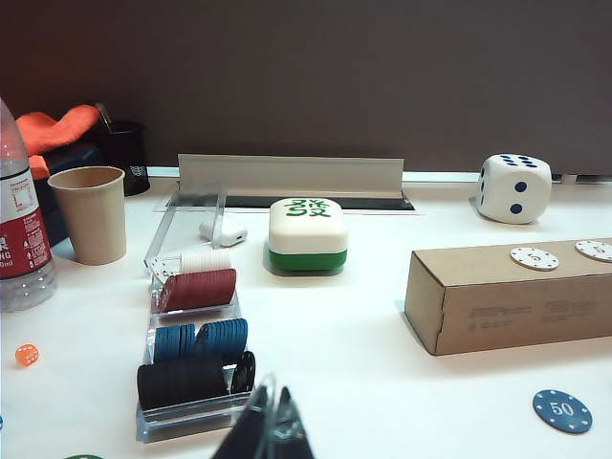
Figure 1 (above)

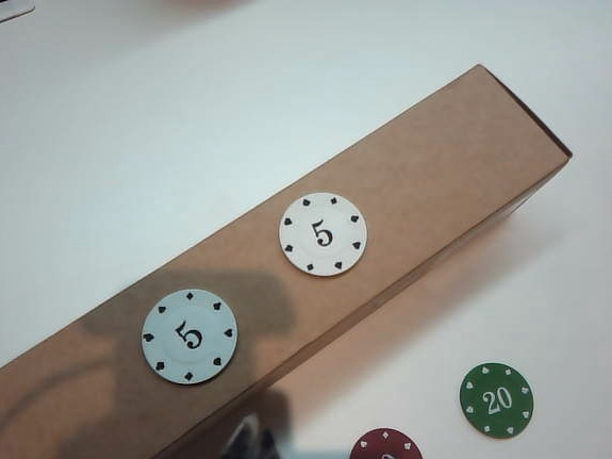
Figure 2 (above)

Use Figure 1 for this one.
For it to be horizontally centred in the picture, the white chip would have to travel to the left.
